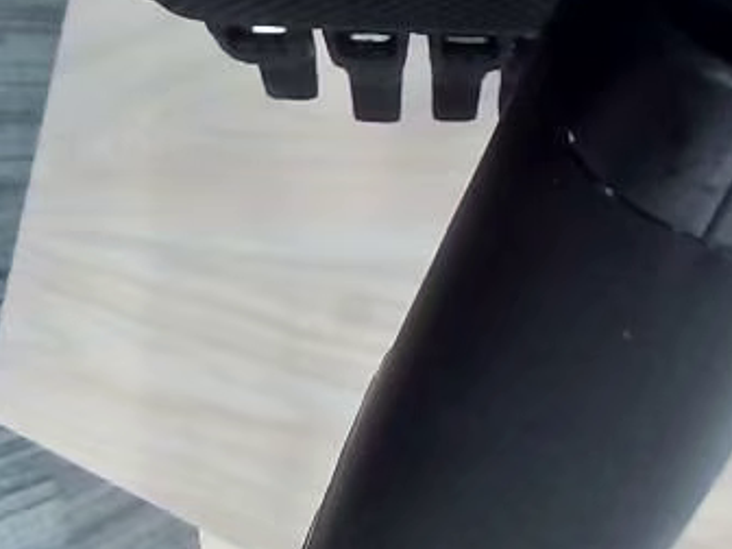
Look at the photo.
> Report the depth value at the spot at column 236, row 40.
0.113 m
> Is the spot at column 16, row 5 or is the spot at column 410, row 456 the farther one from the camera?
the spot at column 16, row 5
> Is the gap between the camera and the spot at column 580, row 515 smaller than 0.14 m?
yep
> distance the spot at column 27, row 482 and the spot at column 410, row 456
0.673 m
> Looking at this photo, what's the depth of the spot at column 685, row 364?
0.050 m
